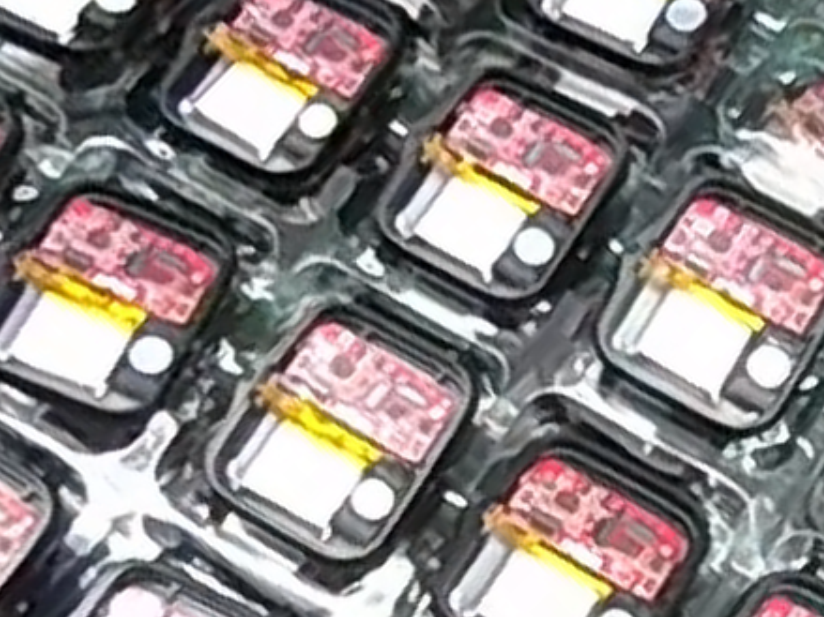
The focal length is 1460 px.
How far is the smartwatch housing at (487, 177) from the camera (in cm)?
27.7
